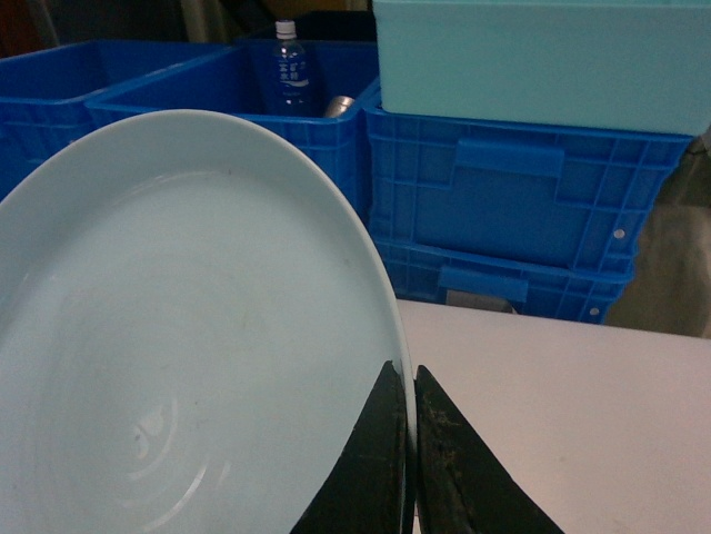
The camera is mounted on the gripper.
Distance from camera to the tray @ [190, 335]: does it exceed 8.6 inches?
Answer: nope
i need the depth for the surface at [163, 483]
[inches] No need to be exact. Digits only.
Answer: 5
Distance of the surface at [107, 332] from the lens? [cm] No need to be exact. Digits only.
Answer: 14
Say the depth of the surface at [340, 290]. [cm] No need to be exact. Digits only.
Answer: 11
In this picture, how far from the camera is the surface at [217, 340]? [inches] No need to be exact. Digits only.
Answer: 5
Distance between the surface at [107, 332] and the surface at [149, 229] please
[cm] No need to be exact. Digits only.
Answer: 4
